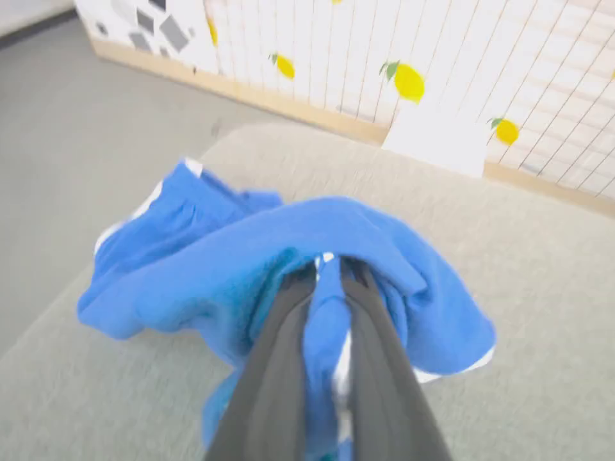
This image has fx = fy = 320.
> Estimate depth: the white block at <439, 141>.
0.708 meters.
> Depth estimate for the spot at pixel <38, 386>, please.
I'd say 0.198 meters.
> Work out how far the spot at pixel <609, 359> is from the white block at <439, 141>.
The distance is about 0.597 meters.
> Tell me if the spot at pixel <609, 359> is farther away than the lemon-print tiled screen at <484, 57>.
no
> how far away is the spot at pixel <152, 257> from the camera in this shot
Approximately 0.202 meters.
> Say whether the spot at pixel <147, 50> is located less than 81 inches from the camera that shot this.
yes
